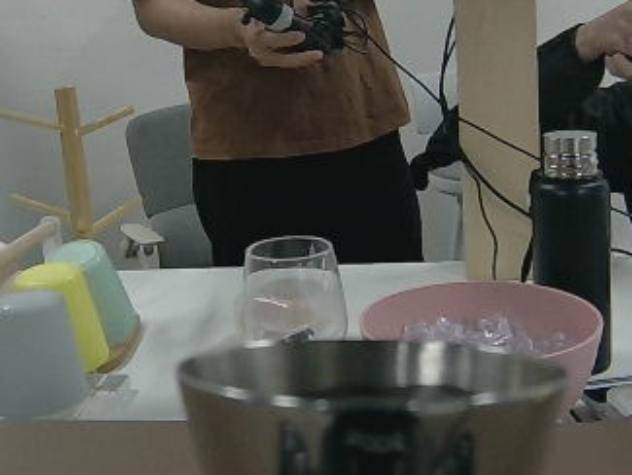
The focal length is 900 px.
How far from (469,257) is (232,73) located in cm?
58.4

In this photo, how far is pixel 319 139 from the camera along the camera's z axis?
61.57 inches

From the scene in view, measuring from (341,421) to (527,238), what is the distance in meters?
0.97

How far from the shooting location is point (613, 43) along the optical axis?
1216mm

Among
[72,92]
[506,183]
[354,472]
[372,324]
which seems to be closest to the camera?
[354,472]

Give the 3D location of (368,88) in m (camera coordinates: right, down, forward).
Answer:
(0.092, -0.262, 1.586)

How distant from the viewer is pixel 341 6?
139.3cm

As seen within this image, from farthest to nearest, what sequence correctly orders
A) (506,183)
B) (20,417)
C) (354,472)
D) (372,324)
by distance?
1. (506,183)
2. (372,324)
3. (20,417)
4. (354,472)

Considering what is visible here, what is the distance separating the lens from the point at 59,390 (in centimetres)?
67.2

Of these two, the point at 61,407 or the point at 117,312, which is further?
the point at 117,312

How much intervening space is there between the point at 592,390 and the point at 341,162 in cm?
87.6

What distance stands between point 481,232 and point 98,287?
53.9 cm

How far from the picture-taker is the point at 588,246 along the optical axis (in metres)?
0.83

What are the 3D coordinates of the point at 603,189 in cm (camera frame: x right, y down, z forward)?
(26.3, -4.4, 83.7)

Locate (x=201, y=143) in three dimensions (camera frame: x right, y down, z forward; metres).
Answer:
(-0.205, -0.169, 1.603)

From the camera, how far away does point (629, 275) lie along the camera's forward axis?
1152 millimetres

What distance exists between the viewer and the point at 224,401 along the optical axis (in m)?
0.21

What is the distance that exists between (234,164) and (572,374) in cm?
99.2

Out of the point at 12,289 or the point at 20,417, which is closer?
the point at 20,417

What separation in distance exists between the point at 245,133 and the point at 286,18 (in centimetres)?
35.3

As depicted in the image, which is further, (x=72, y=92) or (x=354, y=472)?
(x=72, y=92)

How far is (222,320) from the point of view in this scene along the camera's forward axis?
42.60 inches

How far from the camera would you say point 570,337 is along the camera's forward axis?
2.563 feet
